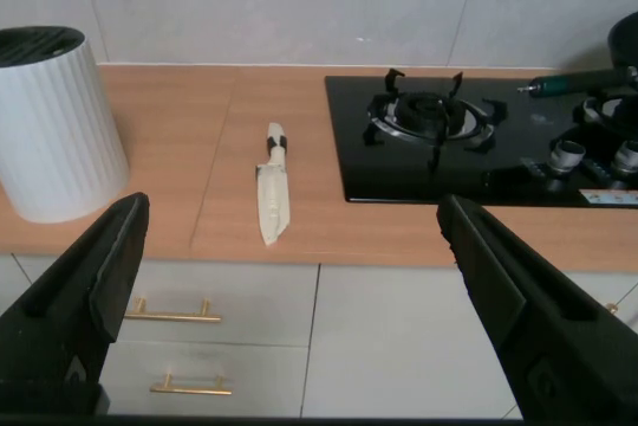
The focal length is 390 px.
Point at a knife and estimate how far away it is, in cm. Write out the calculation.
Pixel: (274, 198)
Endpoints: (257, 184), (287, 183)
Size in the image = √((287 - 257)² + (184 - 183)²) = 30 px
True size ≈ 4.3 cm
Distance from the camera = focal length × true size / size in the image = 390 × 4.3 / 30 = 55.9 cm
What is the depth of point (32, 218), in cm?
48.6
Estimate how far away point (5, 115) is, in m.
0.388
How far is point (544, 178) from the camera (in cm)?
57.7
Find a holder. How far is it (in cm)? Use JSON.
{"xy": [40, 124], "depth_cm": 40.6}
